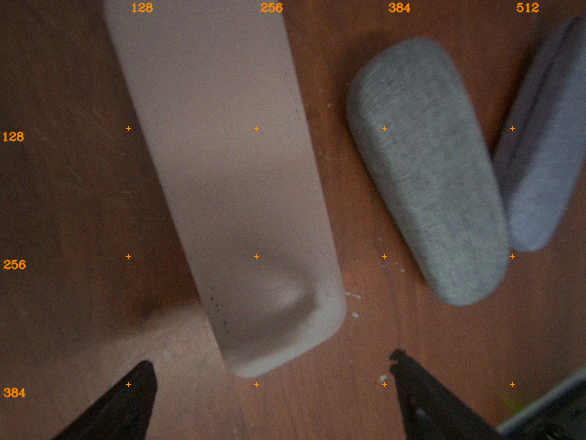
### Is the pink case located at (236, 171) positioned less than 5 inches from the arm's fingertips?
Yep

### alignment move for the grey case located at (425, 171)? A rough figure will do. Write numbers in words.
Right by three inches, then up by two inches

